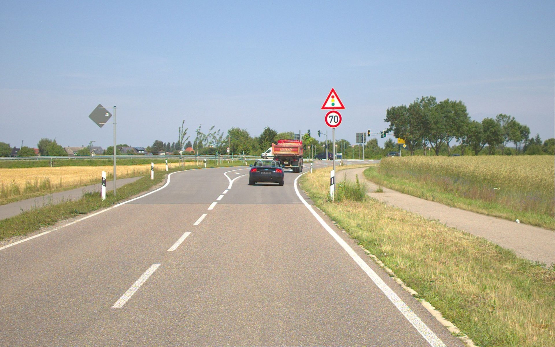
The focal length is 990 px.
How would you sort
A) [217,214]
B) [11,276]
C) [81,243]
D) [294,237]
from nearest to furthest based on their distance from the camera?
[11,276]
[81,243]
[294,237]
[217,214]

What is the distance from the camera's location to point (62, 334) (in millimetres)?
8412

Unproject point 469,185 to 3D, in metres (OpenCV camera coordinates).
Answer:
(8.54, 0.69, 43.59)

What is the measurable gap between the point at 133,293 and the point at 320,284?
2.23 meters

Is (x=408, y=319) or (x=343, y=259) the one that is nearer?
(x=408, y=319)

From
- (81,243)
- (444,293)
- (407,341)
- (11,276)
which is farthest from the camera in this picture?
(81,243)

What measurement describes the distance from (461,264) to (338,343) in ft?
22.5

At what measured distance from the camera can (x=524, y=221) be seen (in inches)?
1092

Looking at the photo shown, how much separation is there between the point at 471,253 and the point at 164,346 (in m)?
9.45

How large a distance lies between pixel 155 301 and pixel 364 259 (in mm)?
4874

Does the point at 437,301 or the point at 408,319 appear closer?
the point at 408,319

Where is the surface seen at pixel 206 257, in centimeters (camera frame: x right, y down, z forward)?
(-101, 127, 1450)

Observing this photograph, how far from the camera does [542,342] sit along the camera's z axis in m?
8.20

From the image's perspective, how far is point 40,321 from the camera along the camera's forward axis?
904cm

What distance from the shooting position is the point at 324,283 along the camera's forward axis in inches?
460

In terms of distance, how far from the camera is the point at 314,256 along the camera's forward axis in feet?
48.6

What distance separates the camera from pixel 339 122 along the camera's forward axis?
110 feet

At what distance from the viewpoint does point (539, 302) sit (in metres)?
10.9

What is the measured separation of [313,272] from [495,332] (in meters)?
4.48

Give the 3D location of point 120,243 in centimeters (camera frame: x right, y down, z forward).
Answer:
(-263, 125, 1682)

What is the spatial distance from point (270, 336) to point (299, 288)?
2957mm

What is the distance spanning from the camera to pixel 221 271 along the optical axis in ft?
41.9

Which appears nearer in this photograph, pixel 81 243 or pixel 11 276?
pixel 11 276
